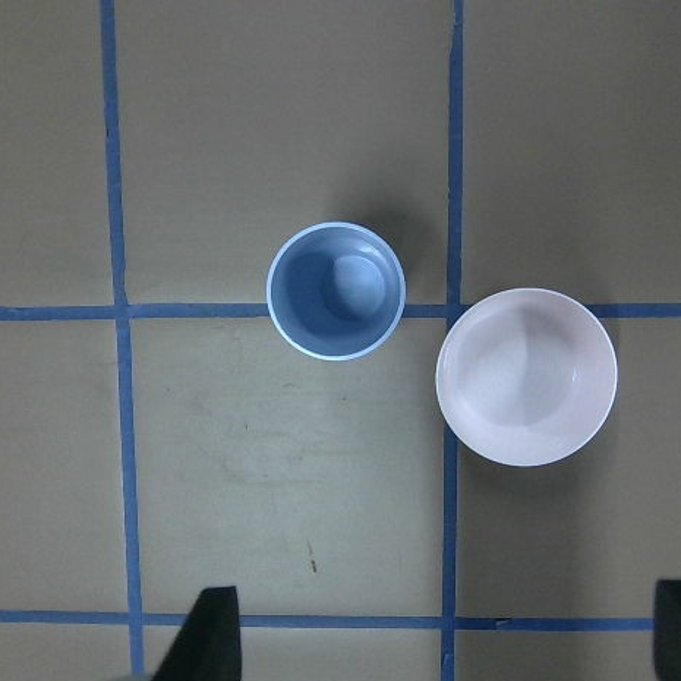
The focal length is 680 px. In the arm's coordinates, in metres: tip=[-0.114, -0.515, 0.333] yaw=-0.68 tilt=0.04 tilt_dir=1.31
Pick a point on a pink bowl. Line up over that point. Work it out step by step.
Pink bowl: at (527, 377)
Going straight down, the gripper lands at: (417, 397)
Gap right in the image ≈ 0.080 m
Gap up in the image ≈ 0.014 m
Image right, in the arm's axes = (cos(yaw), sin(yaw)) = (cos(-0.68), sin(-0.68)) = (0.778, -0.629)
Image up, in the arm's axes = (-sin(yaw), cos(yaw)) = (0.629, 0.778)
Move = gap right × image right + gap up × image up = 0.080 × (0.778, -0.629) + 0.014 × (0.629, 0.778) = (0.071, -0.039) m
New position = tip + move = (-0.114, -0.515) + (0.071, -0.039) = (-0.043, -0.554) m
Distance to move = √(0.071² + (-0.039)²) = 0.081 m
Lined up already (within 0.02 m)? 0.081 ≥ 0.02, so no
